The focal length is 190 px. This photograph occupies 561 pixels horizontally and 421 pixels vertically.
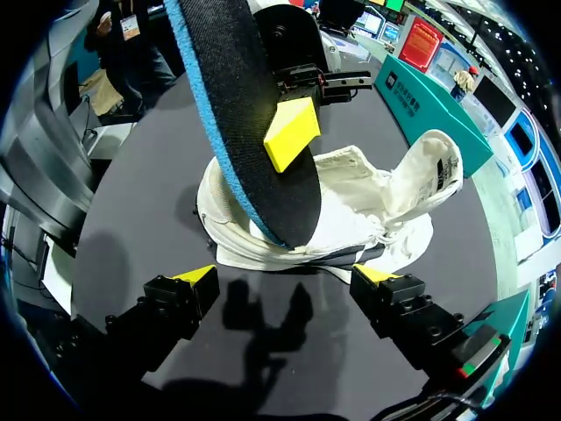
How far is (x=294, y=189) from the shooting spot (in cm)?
11.2

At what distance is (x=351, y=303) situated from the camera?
188mm

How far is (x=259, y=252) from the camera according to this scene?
0.134 metres

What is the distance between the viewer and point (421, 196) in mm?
125

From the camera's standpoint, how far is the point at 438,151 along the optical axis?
104 mm

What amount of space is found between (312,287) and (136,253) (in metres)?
0.223

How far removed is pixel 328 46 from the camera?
16.6cm

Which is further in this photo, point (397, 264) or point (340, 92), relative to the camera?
point (397, 264)

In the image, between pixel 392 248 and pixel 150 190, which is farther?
pixel 150 190

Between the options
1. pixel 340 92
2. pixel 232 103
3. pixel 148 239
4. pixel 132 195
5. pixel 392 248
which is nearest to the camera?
pixel 232 103

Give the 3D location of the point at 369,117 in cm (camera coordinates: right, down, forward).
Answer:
(20.3, -20.1, 38.1)

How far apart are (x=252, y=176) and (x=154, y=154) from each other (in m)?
0.275

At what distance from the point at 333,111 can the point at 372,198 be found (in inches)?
10.94

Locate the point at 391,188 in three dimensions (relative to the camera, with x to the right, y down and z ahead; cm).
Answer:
(9.9, -1.3, 15.2)

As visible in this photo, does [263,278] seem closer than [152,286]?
No

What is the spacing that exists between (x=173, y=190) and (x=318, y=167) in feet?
0.633

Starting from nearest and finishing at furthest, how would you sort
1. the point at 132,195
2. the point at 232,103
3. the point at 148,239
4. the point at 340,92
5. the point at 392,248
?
the point at 232,103, the point at 340,92, the point at 392,248, the point at 148,239, the point at 132,195

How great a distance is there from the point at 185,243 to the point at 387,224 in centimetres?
21.4

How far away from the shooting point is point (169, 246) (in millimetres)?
189

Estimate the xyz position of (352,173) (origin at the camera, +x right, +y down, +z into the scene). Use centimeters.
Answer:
(5.9, -2.5, 15.3)

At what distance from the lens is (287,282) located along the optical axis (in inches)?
7.58

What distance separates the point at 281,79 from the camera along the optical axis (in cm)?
13.1

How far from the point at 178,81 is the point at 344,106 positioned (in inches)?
17.54
